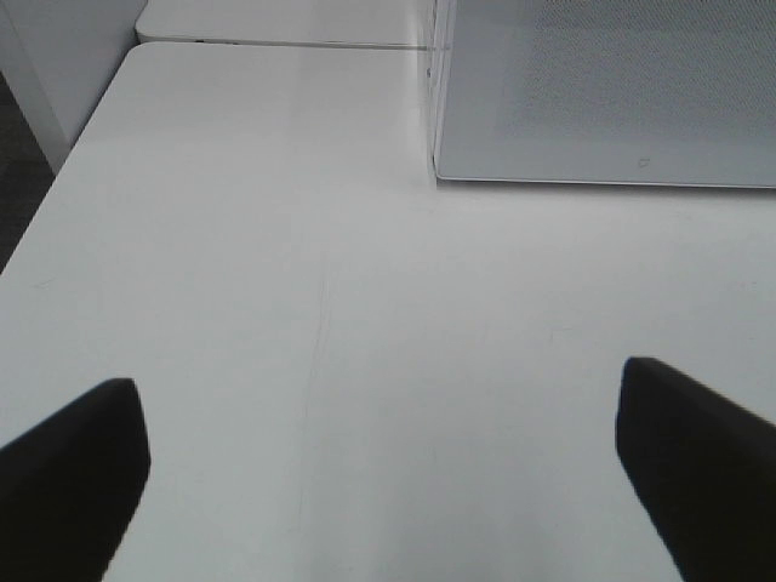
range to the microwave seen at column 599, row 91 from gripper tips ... 42.2 cm
